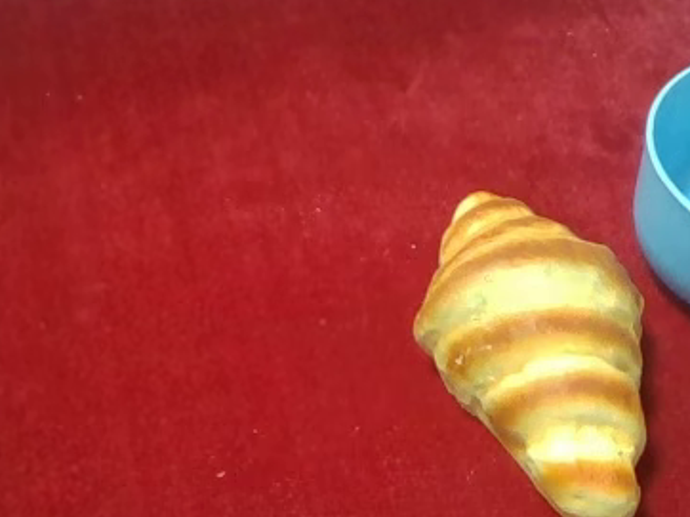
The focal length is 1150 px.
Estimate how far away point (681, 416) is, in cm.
40.9
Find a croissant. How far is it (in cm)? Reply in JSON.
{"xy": [528, 317], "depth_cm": 38.1}
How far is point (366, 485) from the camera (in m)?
0.390
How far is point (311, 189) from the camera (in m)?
0.469
